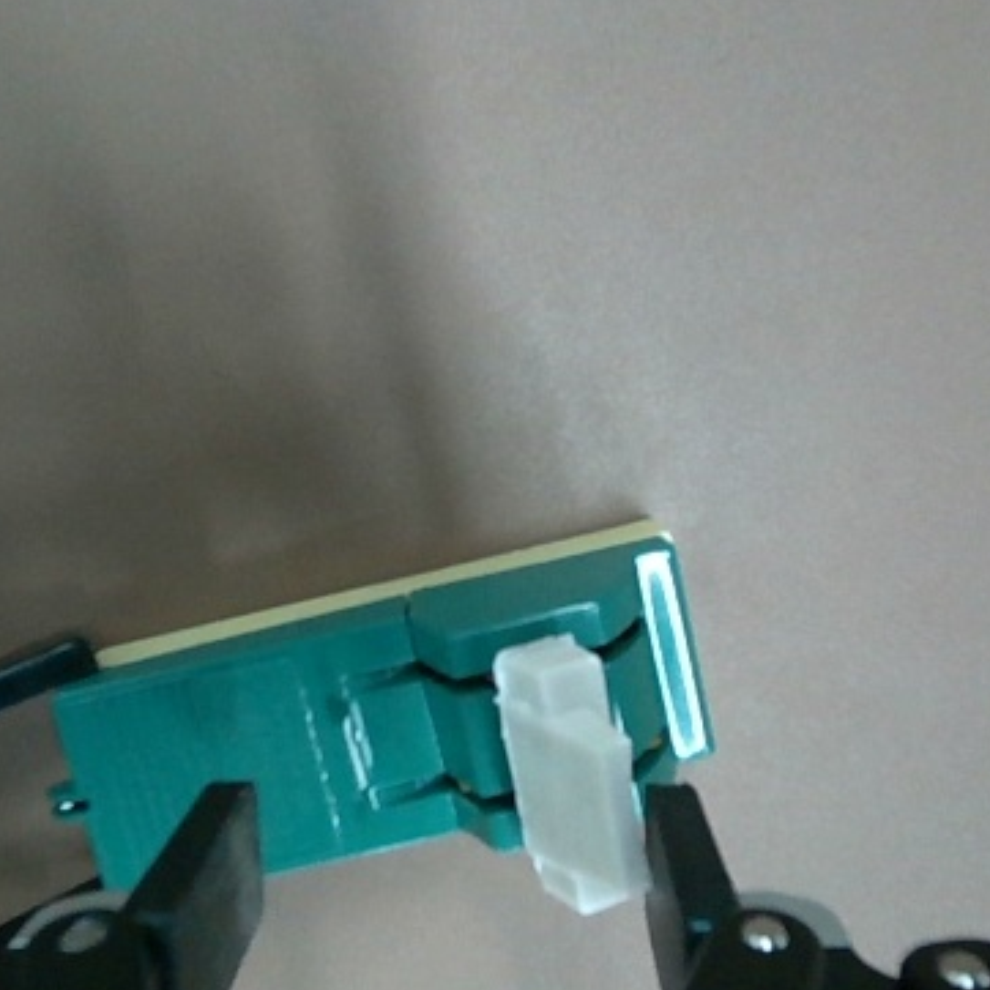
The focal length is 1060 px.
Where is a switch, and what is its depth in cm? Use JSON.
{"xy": [283, 726], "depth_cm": 19.4}
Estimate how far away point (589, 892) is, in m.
0.149
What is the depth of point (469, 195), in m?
0.217
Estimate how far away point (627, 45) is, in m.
0.216
